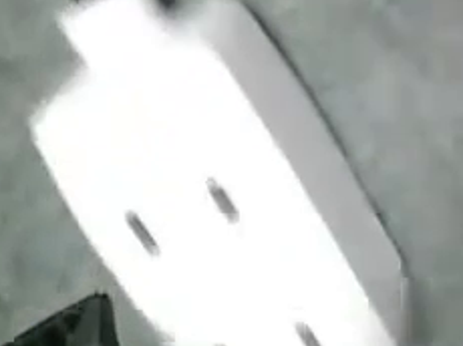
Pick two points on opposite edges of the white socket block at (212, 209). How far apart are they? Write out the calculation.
Physical span ≈ 3.7 cm
Endpoints: (111, 272), (332, 136)
Span in the image = √((332 − 111)² + (272 − 136)²) = 259 px
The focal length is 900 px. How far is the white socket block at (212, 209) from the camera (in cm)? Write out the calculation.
Depth = focal length × physical span ÷ span in the image = 900 × 3.7 ÷ 259 = 12.9 cm
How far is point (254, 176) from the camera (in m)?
0.113
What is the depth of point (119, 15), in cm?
11.0
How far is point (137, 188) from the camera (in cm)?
12.1
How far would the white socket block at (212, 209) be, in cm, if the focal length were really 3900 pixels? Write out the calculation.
Depth = focal length × physical span ÷ span in the image = 3900 × 3.7 ÷ 259 = 55.7 cm
